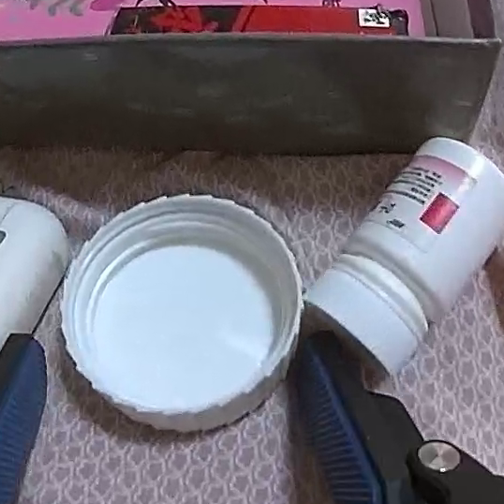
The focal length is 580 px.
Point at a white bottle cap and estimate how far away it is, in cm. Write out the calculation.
Pixel: (180, 311)
Opposite edges: (69, 270), (292, 350)
Size in pixels = √((292 − 69)² + (350 − 270)²) = 237 px
Real size ≈ 4.9 cm
Distance = focal length × real size / size in pixels = 580 × 4.9 / 237 = 12.0 cm
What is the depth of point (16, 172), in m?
0.16
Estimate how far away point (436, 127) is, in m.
0.12
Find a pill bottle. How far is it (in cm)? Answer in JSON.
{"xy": [417, 250], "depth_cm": 10.2}
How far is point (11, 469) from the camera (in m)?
0.09
